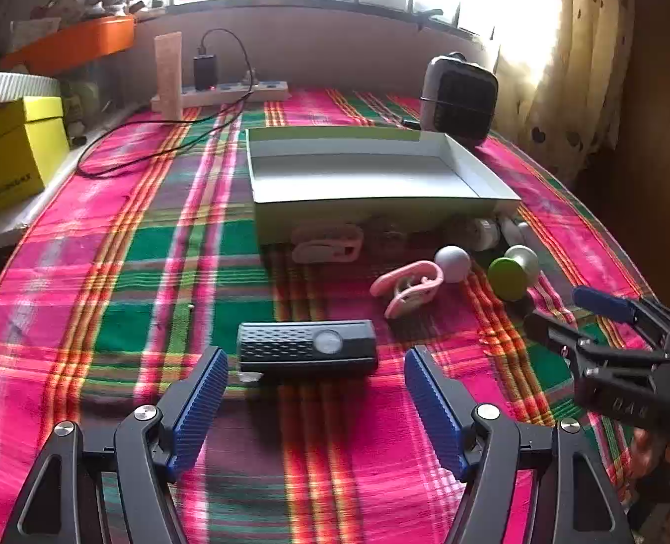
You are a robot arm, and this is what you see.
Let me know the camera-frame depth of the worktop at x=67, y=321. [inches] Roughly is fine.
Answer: Approximately 6 inches
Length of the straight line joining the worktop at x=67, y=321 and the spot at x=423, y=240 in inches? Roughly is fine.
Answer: Approximately 11 inches
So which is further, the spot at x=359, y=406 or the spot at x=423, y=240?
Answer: The spot at x=423, y=240
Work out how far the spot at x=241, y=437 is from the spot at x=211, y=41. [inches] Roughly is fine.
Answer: Approximately 28 inches
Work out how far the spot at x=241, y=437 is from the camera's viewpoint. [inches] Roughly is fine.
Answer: Approximately 5 inches
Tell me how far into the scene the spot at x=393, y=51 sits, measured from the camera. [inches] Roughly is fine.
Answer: Approximately 23 inches
